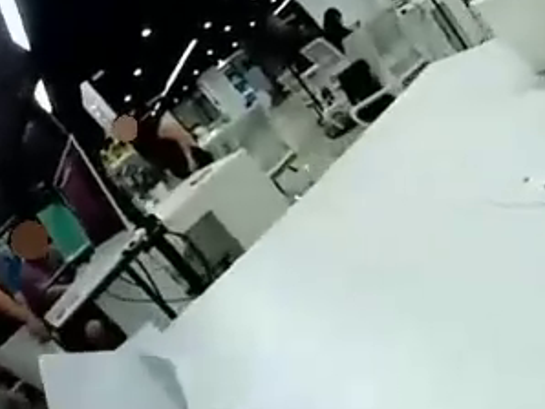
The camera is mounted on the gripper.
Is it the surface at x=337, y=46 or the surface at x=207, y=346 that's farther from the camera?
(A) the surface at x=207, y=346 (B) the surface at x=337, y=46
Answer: (B)
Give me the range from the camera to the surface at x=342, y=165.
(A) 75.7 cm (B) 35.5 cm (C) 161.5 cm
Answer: (A)
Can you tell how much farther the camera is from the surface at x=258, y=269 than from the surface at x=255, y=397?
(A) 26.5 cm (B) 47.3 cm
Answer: (A)
